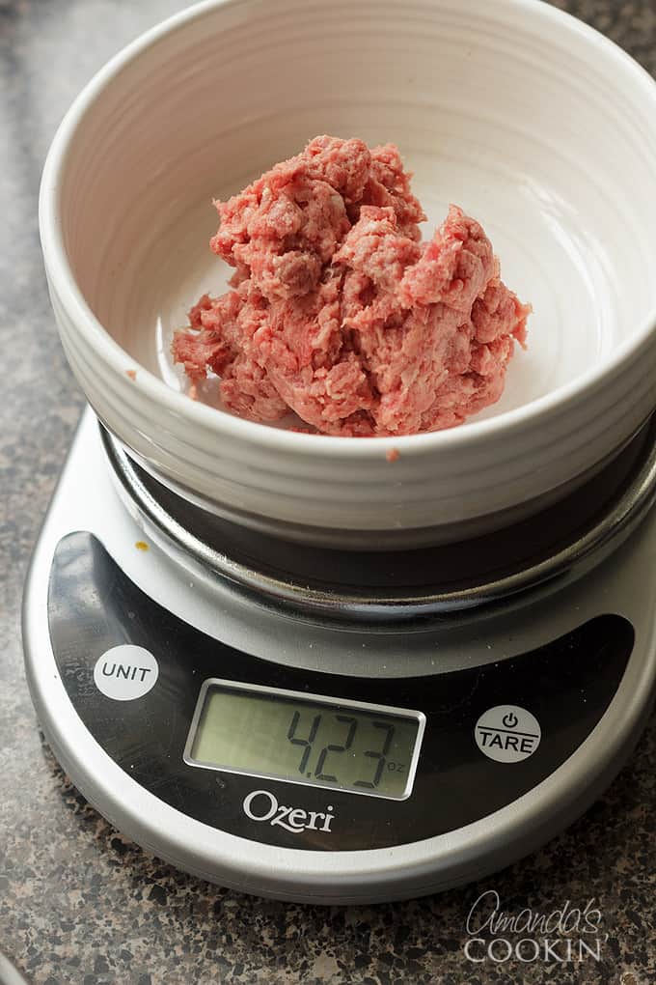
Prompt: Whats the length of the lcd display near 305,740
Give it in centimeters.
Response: 5.8 cm

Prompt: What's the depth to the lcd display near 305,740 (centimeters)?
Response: 42.1 cm

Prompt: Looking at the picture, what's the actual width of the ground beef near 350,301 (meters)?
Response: 0.082 m

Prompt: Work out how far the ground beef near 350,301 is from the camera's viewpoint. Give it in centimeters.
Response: 42.5 cm

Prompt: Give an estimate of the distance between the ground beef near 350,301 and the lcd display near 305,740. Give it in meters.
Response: 0.113 m

